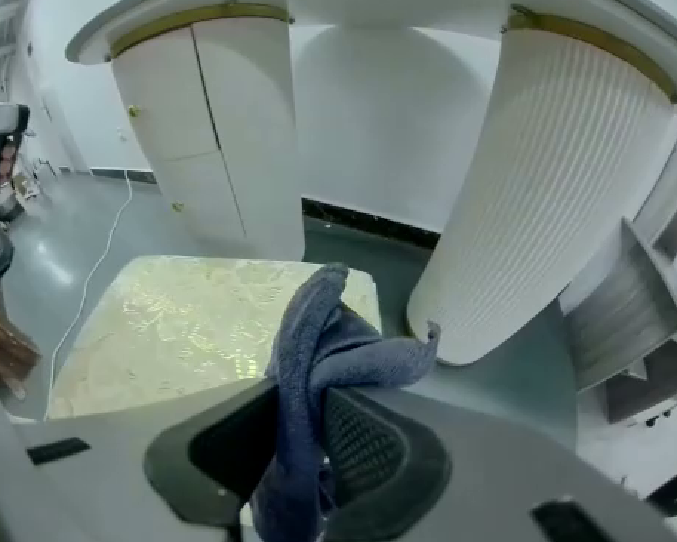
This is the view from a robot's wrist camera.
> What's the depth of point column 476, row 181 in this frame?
36.1 cm
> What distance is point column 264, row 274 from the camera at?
23.4 cm
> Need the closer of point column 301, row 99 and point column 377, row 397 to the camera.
Point column 377, row 397
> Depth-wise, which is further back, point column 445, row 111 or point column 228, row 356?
Point column 445, row 111
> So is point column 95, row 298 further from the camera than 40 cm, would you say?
Yep
